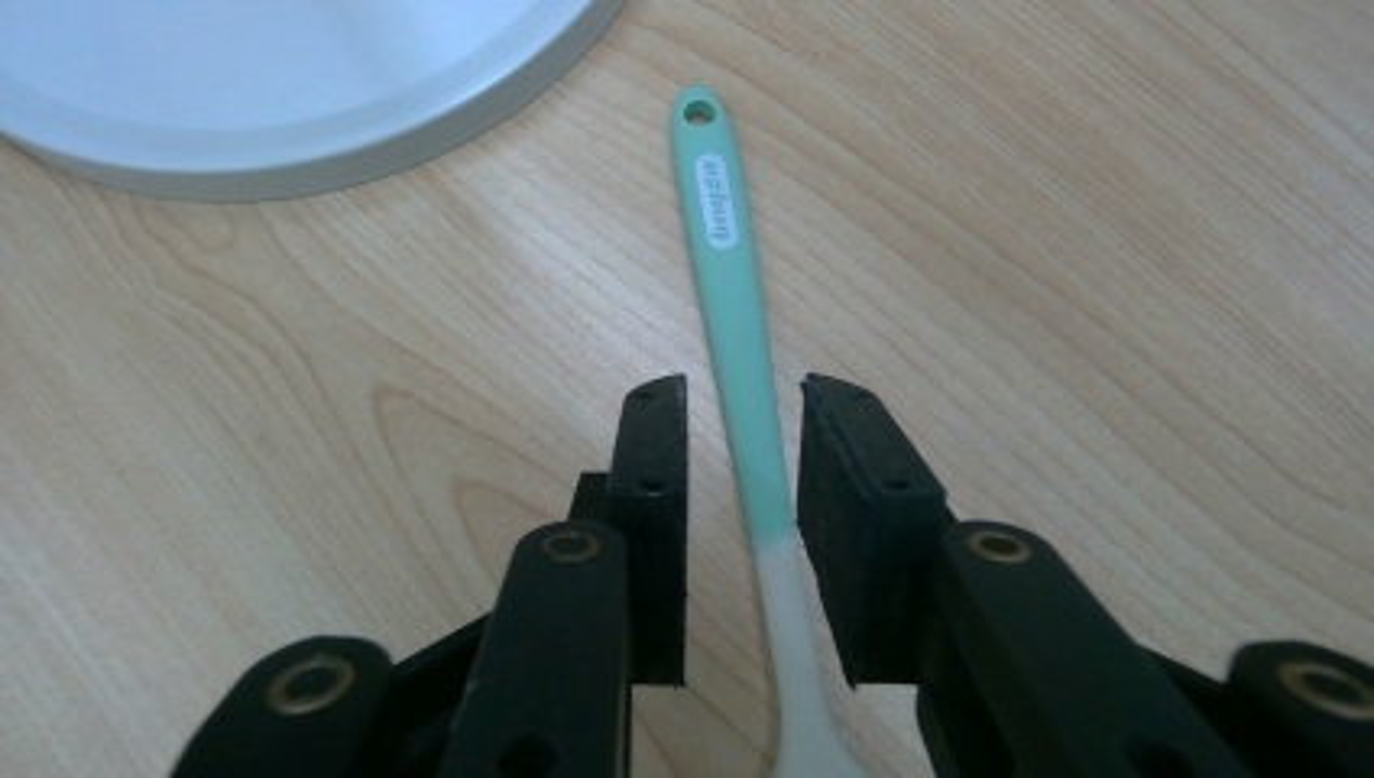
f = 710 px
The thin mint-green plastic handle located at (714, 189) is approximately 1.3 centimetres in width.
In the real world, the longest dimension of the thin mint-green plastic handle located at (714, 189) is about 10.9 centimetres.
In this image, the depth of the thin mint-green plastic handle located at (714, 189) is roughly 16.2 centimetres.
